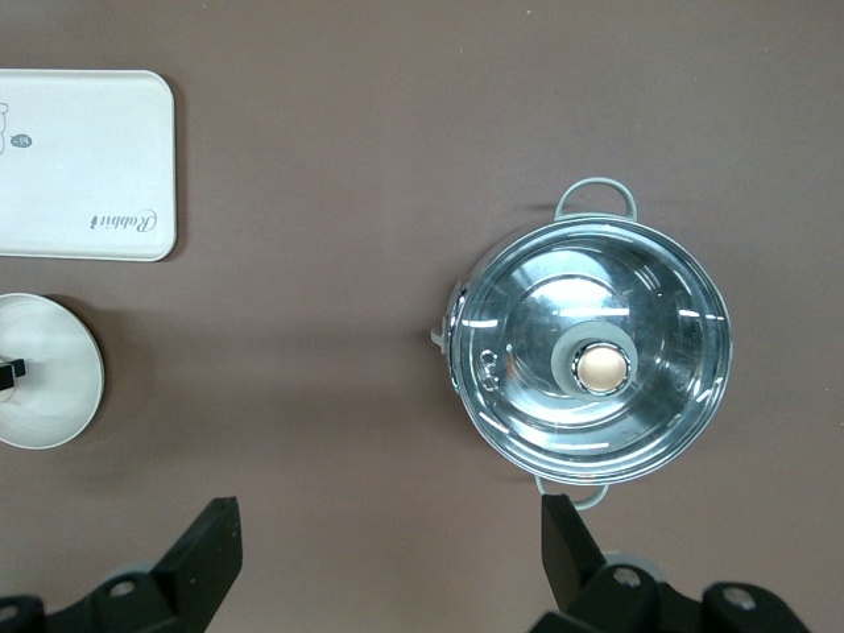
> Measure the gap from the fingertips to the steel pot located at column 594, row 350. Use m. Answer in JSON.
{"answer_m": 0.281}
